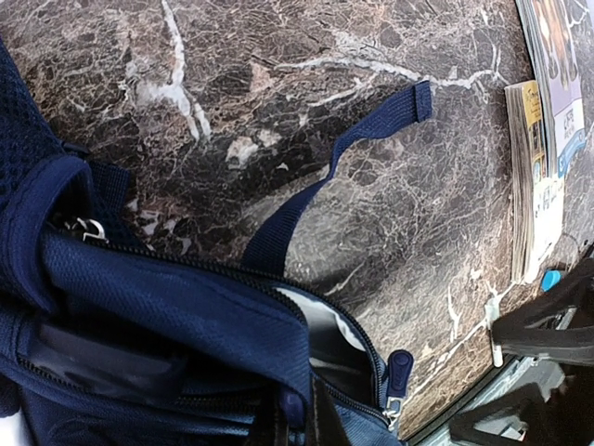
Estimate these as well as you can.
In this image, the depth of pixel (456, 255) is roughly 8.8 in.
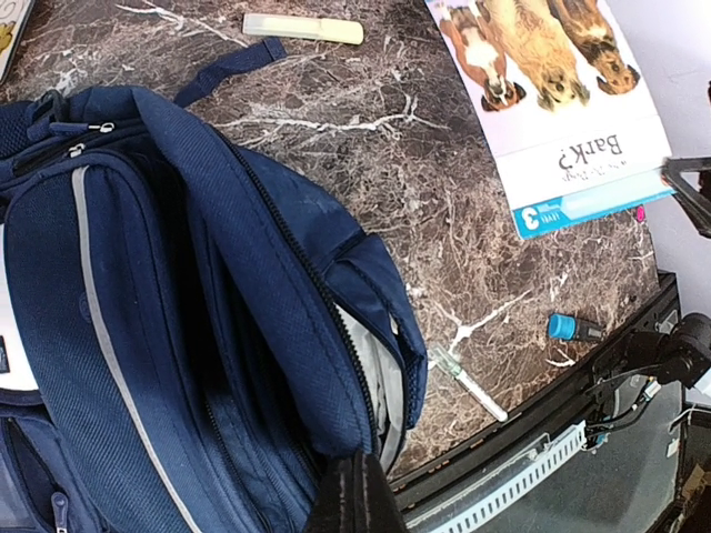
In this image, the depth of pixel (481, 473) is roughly 14.2 in.
